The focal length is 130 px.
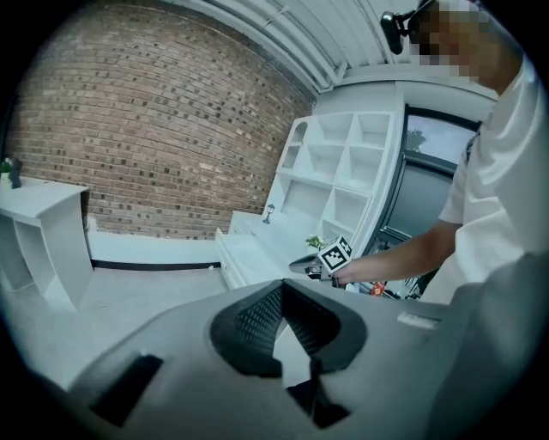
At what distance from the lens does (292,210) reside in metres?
1.573

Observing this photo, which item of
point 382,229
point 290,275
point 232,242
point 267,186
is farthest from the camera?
point 267,186

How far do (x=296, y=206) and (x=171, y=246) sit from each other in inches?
56.02

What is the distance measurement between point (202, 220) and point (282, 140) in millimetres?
1289

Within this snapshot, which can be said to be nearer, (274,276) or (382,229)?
(274,276)

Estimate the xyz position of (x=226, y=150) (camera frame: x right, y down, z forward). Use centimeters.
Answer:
(-48.2, -64.1, 110.9)

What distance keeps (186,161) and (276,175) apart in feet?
2.995

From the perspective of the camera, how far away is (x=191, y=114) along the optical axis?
79.0 cm

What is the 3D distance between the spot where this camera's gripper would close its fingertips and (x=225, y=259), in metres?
0.653

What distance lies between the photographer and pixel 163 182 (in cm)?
86.7

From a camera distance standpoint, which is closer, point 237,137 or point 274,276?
point 274,276

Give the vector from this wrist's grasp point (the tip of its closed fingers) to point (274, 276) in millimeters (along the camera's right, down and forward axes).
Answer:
(-23, 286, 604)

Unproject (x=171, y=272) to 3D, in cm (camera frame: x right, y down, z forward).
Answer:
(-111.0, 57.8, 108.1)

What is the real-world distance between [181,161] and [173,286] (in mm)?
1147

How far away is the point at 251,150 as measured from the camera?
1.259 m

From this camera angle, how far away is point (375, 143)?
2.896 feet

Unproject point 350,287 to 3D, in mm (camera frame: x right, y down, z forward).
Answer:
(777, 741, 1177)

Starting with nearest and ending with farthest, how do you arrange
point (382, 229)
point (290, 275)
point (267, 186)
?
point (290, 275)
point (382, 229)
point (267, 186)

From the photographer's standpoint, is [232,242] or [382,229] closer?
[232,242]

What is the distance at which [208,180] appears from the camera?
1.112 m

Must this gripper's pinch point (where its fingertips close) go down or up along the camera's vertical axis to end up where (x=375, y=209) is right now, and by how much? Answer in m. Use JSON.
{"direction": "up", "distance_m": 0.120}

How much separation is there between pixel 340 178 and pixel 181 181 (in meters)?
1.334

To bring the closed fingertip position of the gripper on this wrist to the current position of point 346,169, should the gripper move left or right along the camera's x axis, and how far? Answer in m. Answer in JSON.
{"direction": "right", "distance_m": 0.542}

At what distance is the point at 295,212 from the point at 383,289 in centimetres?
132.4

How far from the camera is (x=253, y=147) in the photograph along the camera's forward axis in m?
1.253

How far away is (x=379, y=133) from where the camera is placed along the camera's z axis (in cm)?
84.0

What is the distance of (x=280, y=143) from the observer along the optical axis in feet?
4.690
